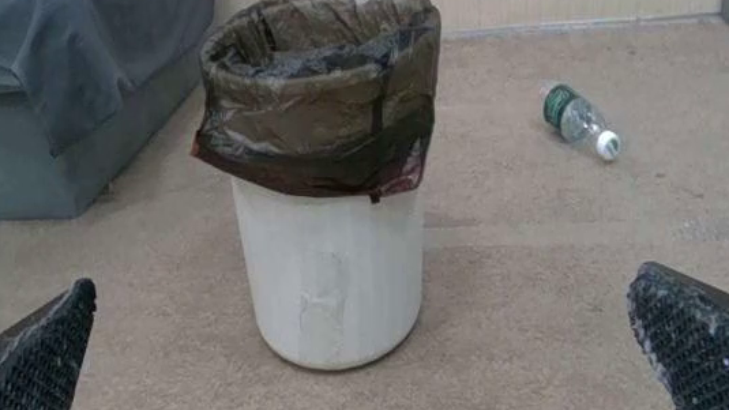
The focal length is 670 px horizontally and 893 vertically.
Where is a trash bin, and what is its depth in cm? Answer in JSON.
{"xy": [322, 78], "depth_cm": 56.3}
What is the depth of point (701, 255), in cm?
72.5
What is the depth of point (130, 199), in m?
1.019
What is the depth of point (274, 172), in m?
0.590
